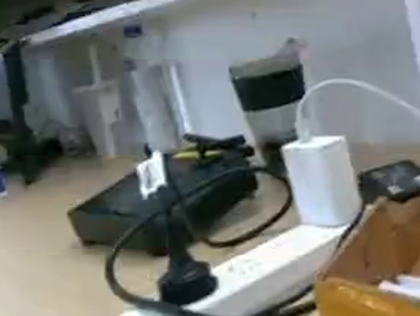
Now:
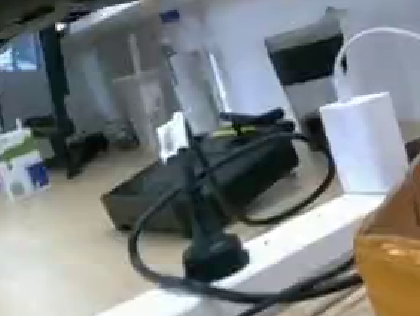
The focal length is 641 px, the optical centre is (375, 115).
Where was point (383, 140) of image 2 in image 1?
[338, 183]
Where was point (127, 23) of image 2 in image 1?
[89, 35]
